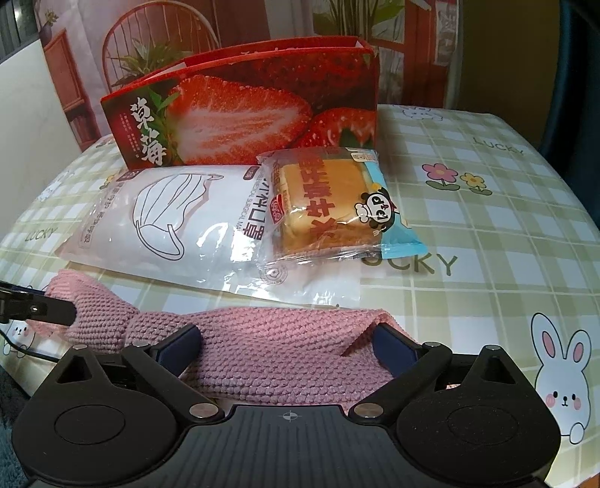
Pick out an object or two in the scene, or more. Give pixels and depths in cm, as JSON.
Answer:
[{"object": "wrapped bread", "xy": [326, 207], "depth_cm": 17.8}, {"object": "green checked cloth", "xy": [487, 244], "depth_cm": 19.5}, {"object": "white mask pack", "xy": [157, 217], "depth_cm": 22.8}, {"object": "red strawberry-print paper bag", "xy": [244, 112], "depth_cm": 24.7}]

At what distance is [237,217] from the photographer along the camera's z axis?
0.221m

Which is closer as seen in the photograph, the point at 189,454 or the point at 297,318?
the point at 189,454

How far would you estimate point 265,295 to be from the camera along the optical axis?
0.189 meters

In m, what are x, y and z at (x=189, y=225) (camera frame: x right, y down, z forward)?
(-0.079, -0.030, 0.221)

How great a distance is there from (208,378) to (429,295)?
0.487 ft

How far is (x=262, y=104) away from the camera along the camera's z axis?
0.237 meters

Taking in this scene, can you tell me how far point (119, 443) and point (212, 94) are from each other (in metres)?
0.282

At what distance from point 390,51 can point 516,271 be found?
1.704 ft

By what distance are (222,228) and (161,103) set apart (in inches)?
6.71

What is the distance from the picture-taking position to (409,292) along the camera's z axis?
179 millimetres

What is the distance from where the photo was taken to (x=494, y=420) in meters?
0.043

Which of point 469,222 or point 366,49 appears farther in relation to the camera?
point 469,222

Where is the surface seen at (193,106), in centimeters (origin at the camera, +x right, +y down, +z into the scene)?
(-9.6, -16.1, 24.7)

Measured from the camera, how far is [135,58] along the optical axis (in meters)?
0.517

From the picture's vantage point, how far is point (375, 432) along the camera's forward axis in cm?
4.9

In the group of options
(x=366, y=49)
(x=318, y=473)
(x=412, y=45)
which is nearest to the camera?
(x=318, y=473)

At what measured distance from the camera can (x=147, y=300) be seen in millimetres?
201
